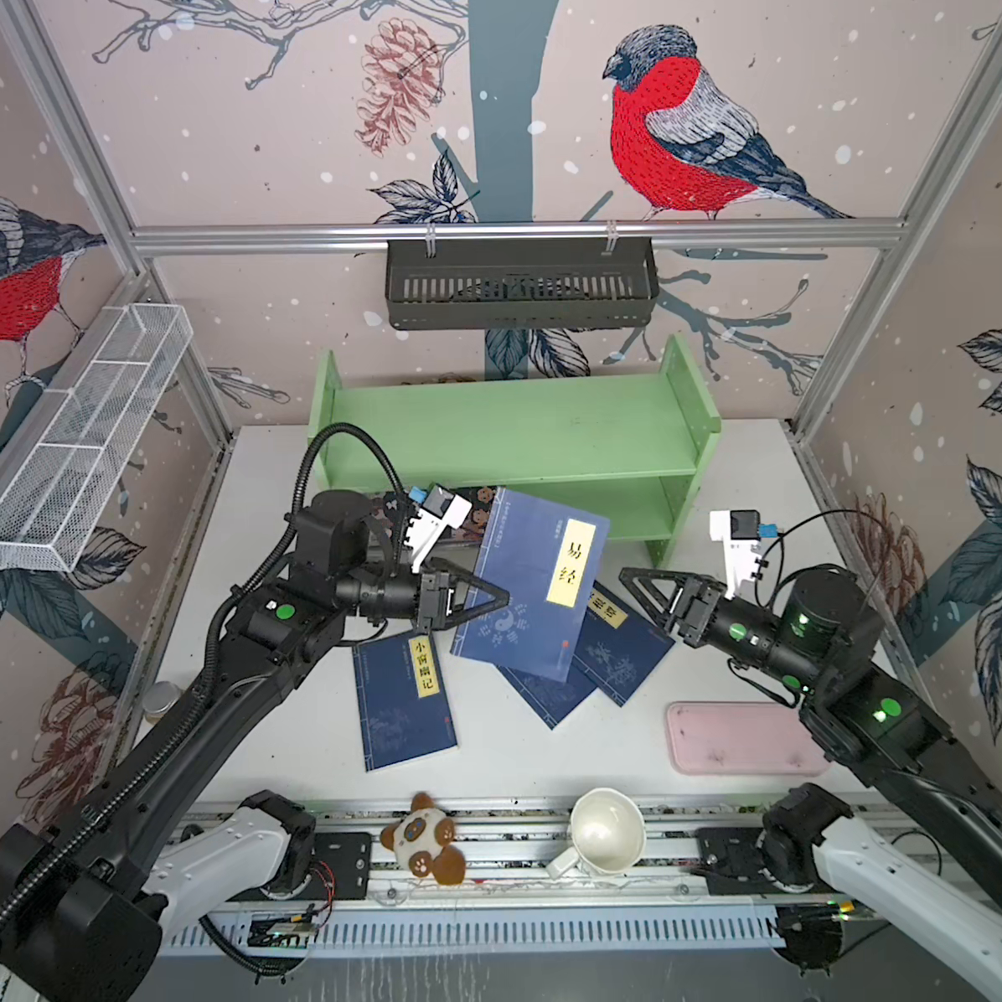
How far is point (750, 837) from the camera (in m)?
0.76
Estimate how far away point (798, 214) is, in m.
0.94
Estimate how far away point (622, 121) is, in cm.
85.3
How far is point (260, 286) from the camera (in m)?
1.03
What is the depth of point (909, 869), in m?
0.58
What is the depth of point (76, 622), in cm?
84.3
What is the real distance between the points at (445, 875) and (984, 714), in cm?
74.2
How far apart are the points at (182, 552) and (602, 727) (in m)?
0.79
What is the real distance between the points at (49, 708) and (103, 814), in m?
0.49
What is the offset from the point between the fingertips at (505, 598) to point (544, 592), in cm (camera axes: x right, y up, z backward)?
4.1, 0.7, 0.2
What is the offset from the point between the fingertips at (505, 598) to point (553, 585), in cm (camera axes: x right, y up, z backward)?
5.1, 1.4, -0.2
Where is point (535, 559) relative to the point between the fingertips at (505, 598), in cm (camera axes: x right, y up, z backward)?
3.1, 4.4, 1.2
